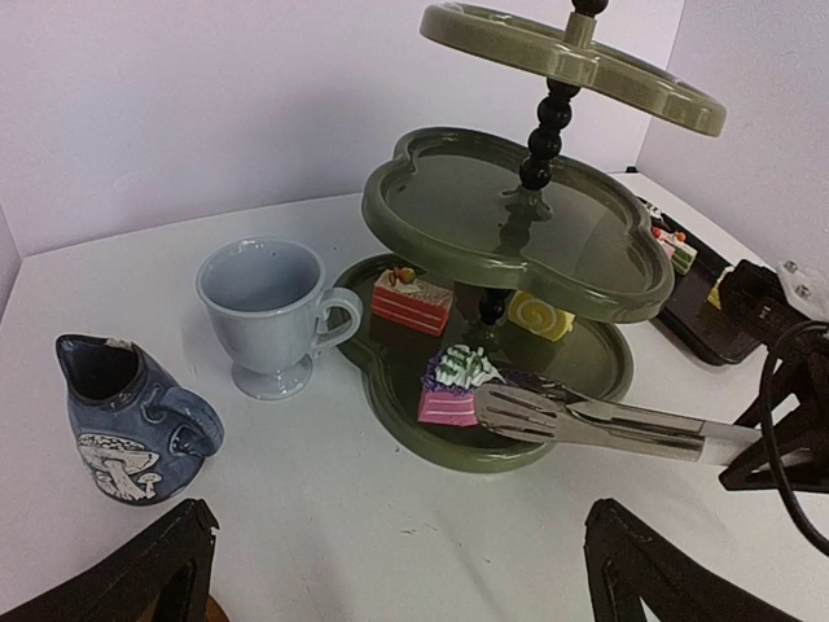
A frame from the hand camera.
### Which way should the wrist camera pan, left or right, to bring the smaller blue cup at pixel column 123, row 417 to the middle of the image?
left

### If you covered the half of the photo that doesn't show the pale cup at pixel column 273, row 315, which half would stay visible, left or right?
left

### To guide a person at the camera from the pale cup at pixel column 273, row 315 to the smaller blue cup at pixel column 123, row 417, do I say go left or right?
left

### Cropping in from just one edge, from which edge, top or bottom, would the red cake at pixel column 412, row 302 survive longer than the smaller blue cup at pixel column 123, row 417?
bottom

